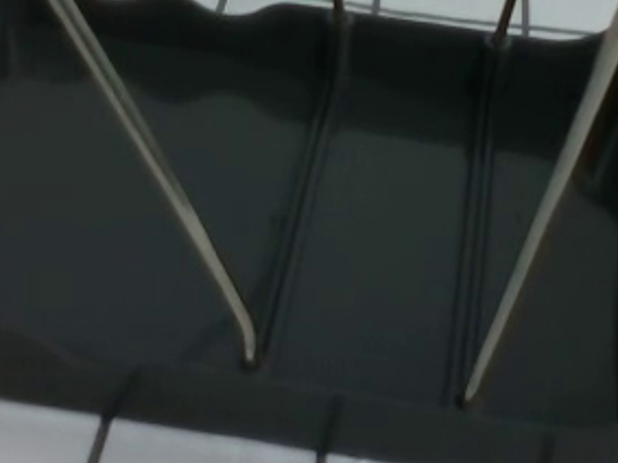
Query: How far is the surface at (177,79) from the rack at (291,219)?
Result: 2.5 inches.
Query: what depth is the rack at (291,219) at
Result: 13.9 inches.
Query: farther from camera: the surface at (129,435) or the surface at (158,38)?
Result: The surface at (158,38).
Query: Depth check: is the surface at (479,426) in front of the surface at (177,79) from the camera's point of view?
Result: Yes.
